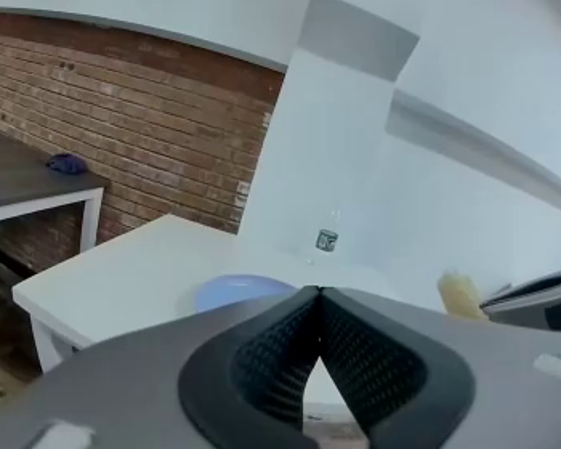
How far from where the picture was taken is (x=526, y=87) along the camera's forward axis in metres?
0.721

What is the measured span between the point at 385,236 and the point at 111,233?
4.165ft

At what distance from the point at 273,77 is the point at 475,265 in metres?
1.456

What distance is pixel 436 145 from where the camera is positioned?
953 mm

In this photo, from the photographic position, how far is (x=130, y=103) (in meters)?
0.905

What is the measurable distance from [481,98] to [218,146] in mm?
1193

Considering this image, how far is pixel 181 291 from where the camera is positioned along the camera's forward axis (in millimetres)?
477

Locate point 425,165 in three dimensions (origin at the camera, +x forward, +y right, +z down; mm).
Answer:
(980, 677, -258)

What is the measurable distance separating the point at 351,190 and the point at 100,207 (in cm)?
108.4

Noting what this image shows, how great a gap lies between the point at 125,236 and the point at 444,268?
1380 mm

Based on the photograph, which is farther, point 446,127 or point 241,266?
point 446,127

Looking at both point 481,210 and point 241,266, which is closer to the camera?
point 241,266

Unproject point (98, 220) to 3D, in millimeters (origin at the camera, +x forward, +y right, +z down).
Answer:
(1033, -849, 12)

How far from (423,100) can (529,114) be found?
71.5 cm

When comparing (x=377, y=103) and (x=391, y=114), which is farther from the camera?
(x=391, y=114)

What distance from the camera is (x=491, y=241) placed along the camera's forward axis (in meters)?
1.097

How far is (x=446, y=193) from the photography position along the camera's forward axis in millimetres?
1018

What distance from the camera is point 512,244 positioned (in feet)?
3.638

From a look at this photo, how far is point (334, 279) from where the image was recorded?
0.725 metres

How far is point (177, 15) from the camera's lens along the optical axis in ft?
2.292

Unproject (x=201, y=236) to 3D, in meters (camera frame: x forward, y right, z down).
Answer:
(0.764, -0.248, 0.041)
